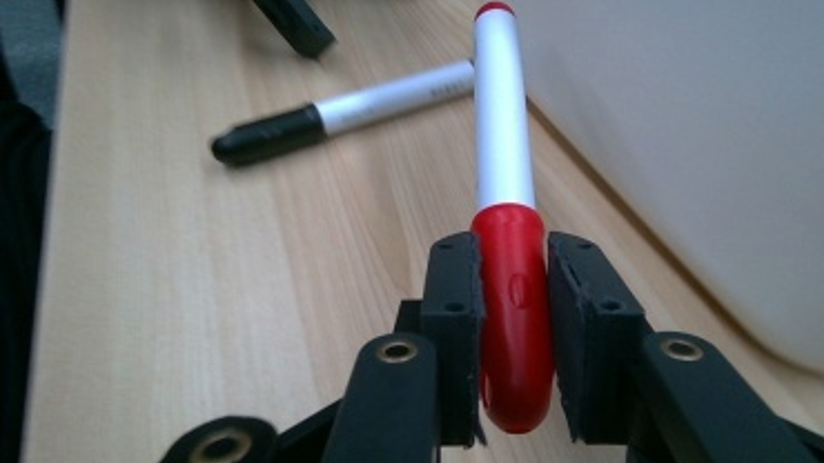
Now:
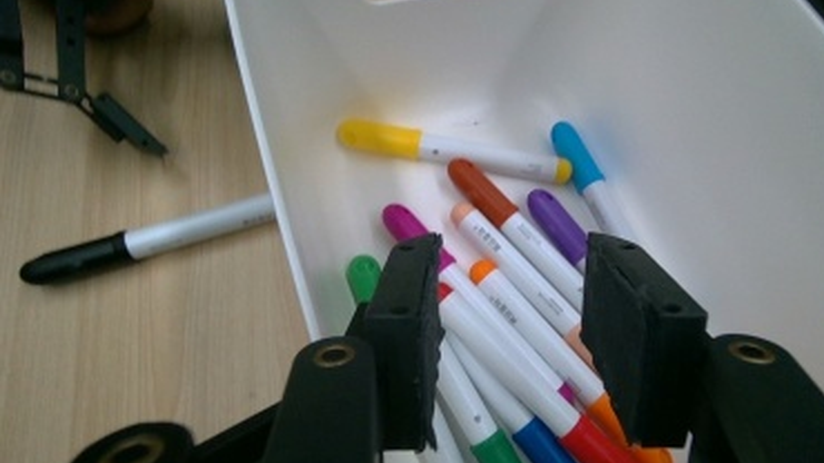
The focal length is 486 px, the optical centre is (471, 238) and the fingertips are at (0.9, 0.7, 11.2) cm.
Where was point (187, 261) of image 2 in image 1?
[375, 140]
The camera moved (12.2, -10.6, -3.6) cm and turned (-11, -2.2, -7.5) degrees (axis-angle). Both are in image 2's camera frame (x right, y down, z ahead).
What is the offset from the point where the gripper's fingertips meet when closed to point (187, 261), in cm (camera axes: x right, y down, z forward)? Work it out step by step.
Same point in image 1: (375, 140)
Lens distortion: small
With the camera's turn undone = (375, 140) rotated by (11, 2.2, 7.5) degrees = (410, 27)
Shift in y = 27 - 261 = -234 px
Pixels from centre = 27 - 238 = -211 px
Depth = (focal length * move down - pixels from centre * move ahead) / shift = (486 * (-10.6) - (-211) * (-3.6)) / (-234) = (-5151.6 - 759.6) / (-234) = -5911.2 / (-234) = 25.3 cm
Right of the camera = (x - centre x) * depth / focal length = (187 - 471) * 25.3 / 486 = -14.8 cm
Down from the camera = (y - centre y) * depth / focal length = (261 - 238) * 25.3 / 486 = 1.2 cm
From the fingertips = (right, down, depth) - fingertips = (-14.8, 1.2, 25.3) - (0.9, 0.7, 11.2) = (-15.7, 0.5, 14.1) cm
Between the fingers? no
